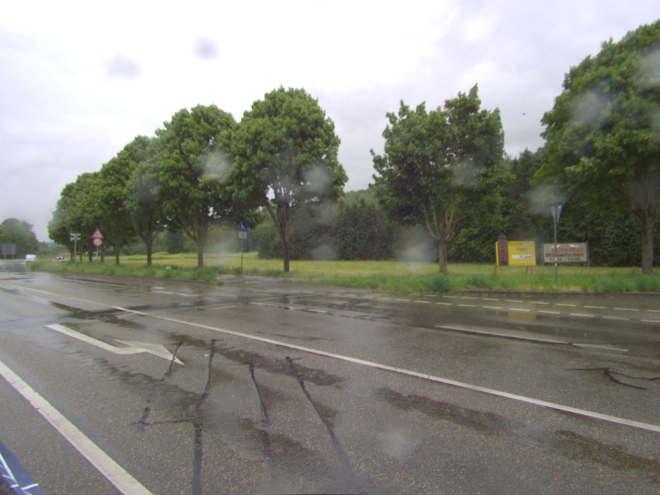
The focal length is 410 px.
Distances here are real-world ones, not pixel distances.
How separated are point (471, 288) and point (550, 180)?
37.4 feet

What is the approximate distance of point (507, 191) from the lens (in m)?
45.2

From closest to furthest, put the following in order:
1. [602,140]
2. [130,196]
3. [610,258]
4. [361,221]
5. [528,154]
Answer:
1. [602,140]
2. [130,196]
3. [610,258]
4. [528,154]
5. [361,221]

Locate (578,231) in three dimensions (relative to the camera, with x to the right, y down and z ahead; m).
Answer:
(23.40, -1.51, 39.19)

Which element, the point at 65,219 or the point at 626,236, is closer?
the point at 626,236

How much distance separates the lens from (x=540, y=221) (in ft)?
136

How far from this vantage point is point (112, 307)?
1110 cm

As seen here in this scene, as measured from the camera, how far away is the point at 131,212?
3746 cm

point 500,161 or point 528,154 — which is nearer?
point 500,161

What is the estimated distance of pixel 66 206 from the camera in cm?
5730

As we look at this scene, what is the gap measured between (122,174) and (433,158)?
28.2 m

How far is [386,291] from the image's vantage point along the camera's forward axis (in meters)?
16.3

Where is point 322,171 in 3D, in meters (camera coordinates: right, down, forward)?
(-0.41, -4.04, 22.57)

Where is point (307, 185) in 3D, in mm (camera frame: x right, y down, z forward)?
(-1451, -3884, 26355)

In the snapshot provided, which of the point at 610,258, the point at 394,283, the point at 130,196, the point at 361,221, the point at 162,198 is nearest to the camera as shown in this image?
the point at 394,283

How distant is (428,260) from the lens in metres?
49.2

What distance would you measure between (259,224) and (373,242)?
28626 mm

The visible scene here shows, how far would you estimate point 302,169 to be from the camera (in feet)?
71.3

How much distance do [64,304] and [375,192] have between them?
14.9 m

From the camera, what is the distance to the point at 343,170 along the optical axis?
2384 centimetres

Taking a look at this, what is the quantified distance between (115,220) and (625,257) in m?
47.6

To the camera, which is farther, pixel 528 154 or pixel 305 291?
pixel 528 154

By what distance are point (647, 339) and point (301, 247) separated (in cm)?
5176
